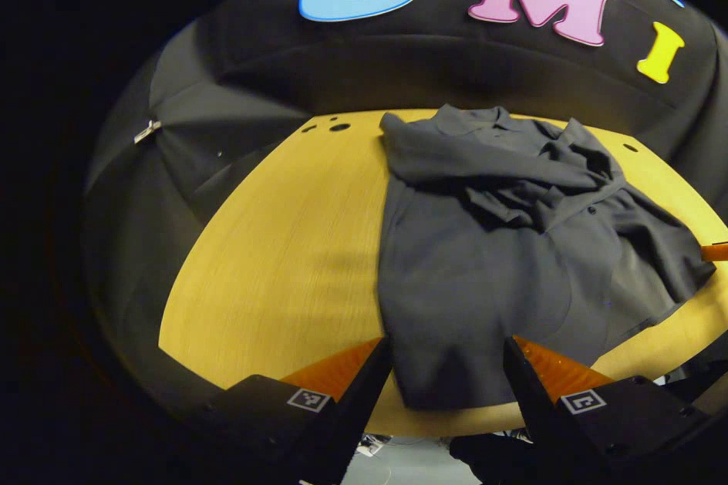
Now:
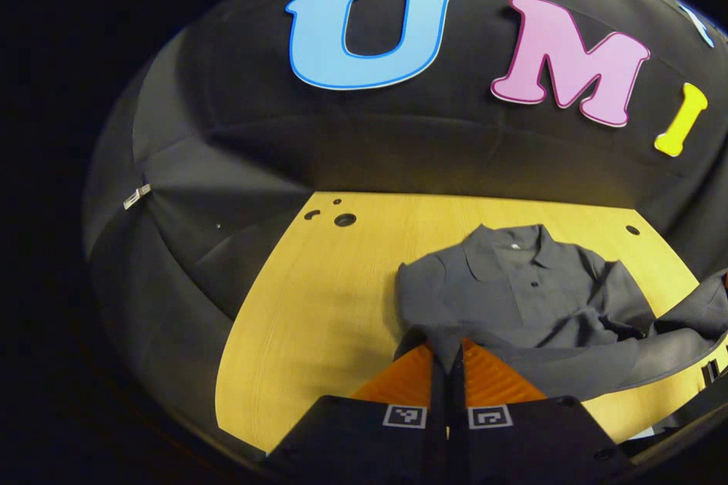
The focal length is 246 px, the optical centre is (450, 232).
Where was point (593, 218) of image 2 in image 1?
hidden
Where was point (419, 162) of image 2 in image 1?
[412, 75]
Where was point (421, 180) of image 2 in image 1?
[414, 93]
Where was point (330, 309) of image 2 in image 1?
[315, 180]
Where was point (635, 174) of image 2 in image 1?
[623, 96]
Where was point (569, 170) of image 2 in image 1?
[553, 84]
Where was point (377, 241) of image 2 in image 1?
[371, 139]
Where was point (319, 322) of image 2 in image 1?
[302, 190]
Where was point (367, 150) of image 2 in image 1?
[366, 67]
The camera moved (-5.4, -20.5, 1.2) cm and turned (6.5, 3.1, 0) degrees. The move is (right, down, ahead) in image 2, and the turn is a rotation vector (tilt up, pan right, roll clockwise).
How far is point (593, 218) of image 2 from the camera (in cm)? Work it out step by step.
In image 1: hidden, so can't triangulate
Depth by eye ≈ 65.1 cm
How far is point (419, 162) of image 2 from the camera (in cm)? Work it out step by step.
In image 1: (412, 75)
Lens distortion: too large to triangulate
Depth by eye ≈ 51.0 cm
